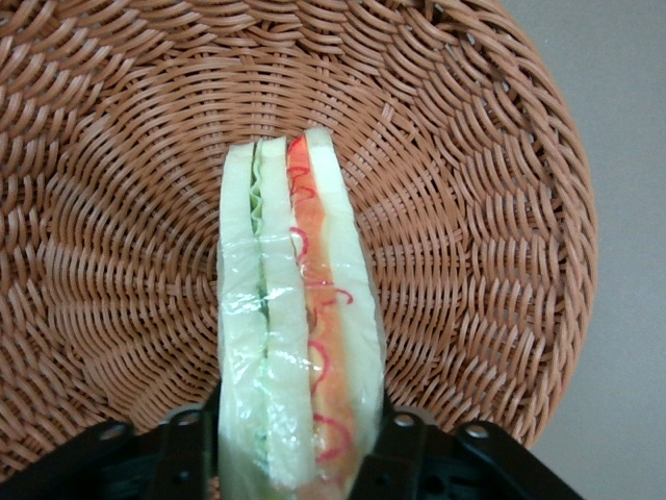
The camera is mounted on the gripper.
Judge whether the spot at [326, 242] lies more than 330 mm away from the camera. no
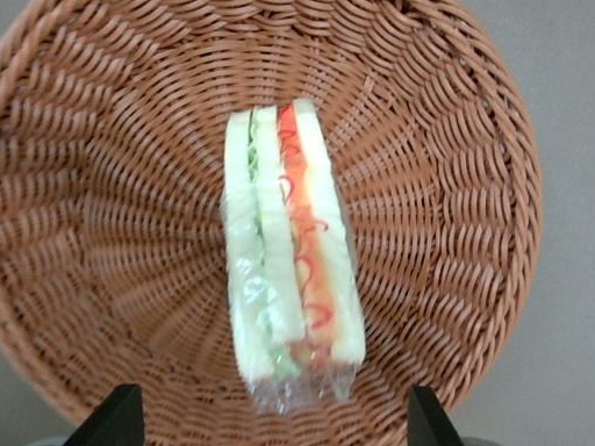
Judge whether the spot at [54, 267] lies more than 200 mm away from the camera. yes
